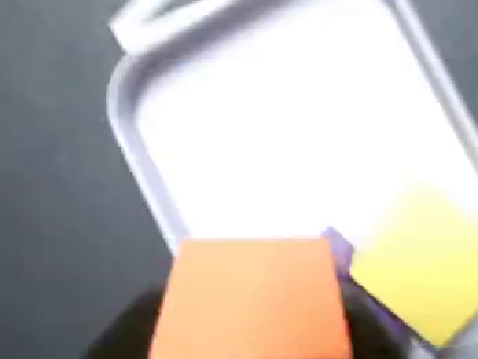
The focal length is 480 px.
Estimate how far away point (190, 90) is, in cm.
22.9
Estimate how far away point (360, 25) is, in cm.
21.5
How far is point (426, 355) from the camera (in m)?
0.196
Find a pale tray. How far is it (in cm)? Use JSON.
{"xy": [133, 103], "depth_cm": 23.5}
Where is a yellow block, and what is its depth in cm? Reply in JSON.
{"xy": [431, 266], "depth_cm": 17.2}
